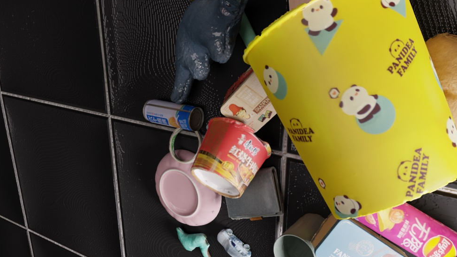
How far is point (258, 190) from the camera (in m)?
0.883
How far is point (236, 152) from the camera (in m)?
0.772
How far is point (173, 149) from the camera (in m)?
0.950
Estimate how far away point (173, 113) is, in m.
0.917
